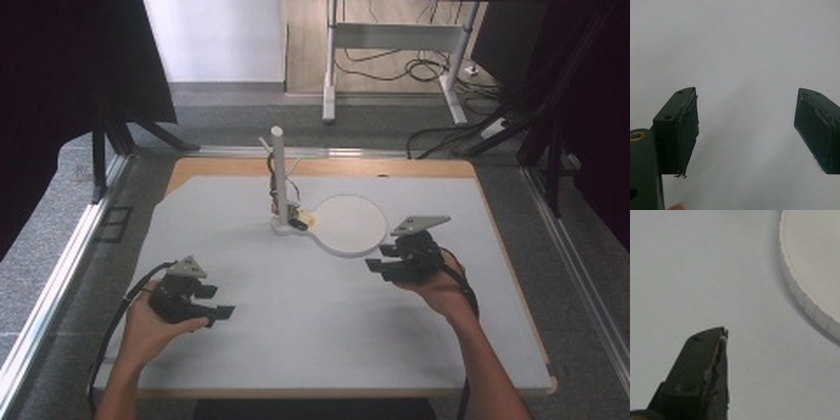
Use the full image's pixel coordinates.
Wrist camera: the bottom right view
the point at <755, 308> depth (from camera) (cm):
22.7
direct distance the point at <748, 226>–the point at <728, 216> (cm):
1.7
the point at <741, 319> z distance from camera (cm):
22.4
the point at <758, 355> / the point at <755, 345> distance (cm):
0.6
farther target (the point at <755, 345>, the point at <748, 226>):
point at <748, 226>
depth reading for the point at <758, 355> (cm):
21.0
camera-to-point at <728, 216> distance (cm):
27.0
